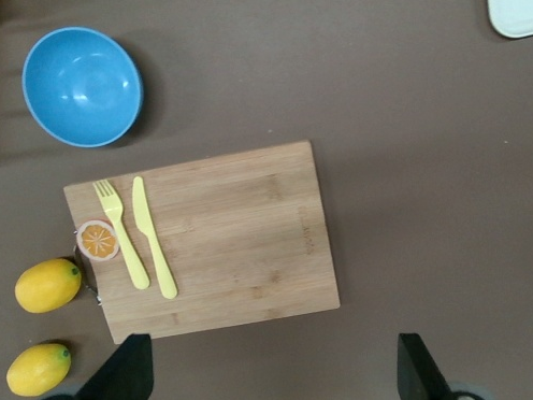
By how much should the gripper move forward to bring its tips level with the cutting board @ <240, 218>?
Around 0.386 m to go.
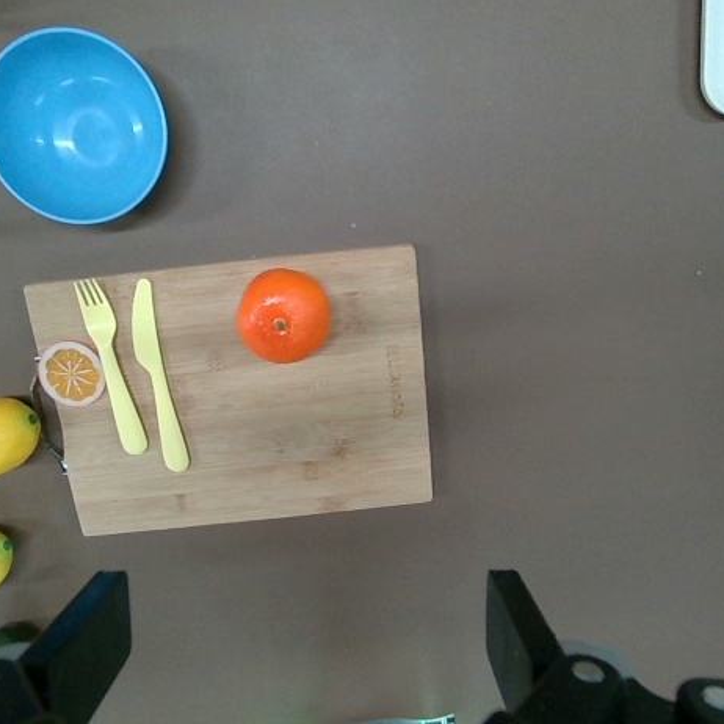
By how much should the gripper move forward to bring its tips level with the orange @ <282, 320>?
Around 0.302 m to go.
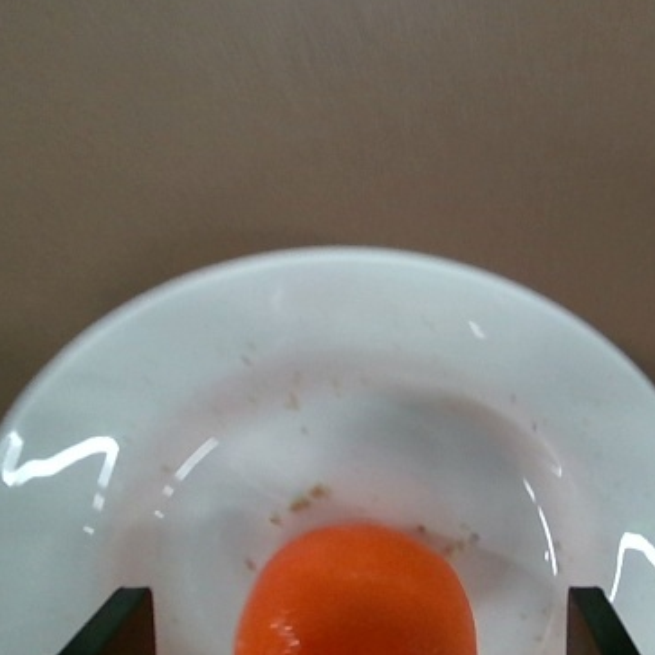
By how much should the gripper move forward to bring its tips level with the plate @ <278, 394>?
Around 0.055 m to go.
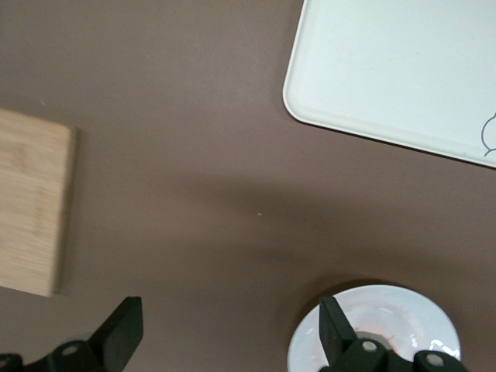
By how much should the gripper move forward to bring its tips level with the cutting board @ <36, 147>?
Around 0.218 m to go.
